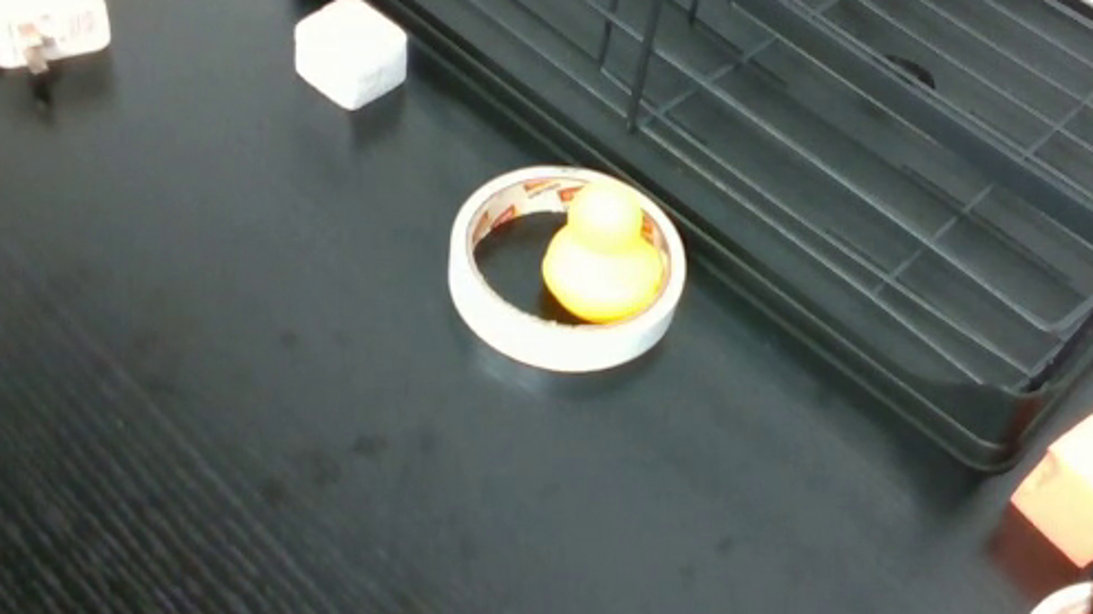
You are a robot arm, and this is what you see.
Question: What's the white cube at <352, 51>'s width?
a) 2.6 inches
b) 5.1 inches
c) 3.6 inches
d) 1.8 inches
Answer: d

